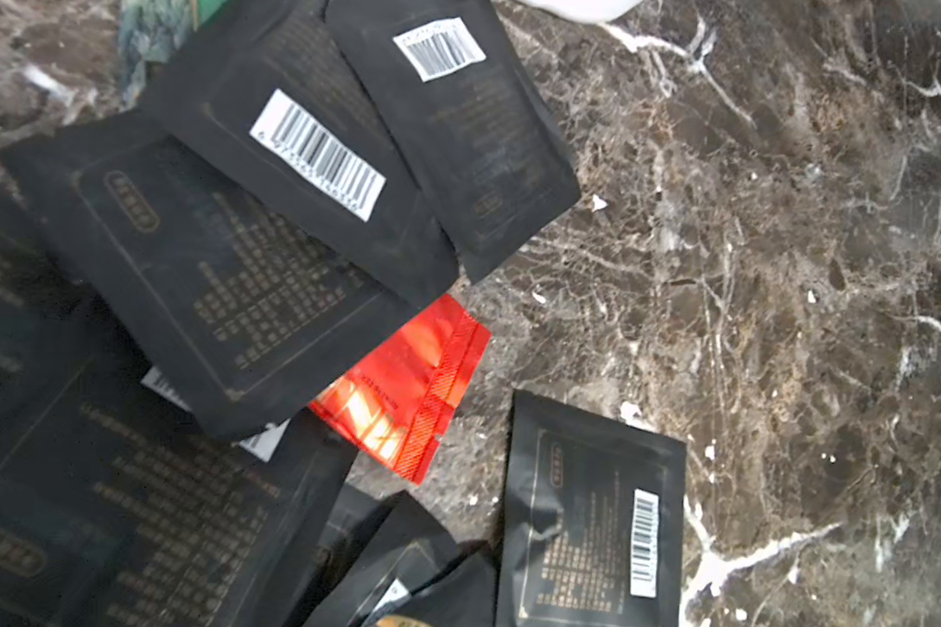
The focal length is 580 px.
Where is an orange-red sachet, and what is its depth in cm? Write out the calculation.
Position in the image: (393, 402)
Edge pixels: (362, 449), (468, 314)
Size in the image = sqrt((468 - 362)^2 + (449 - 314)^2) = 172 px
Physical size ≈ 5.4 cm
Depth = focal length * physical size / size in the image = 580 * 5.4 / 172 = 18.2 cm
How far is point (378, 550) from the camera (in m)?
0.168
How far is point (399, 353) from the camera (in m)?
0.172
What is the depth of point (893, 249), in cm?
35.8
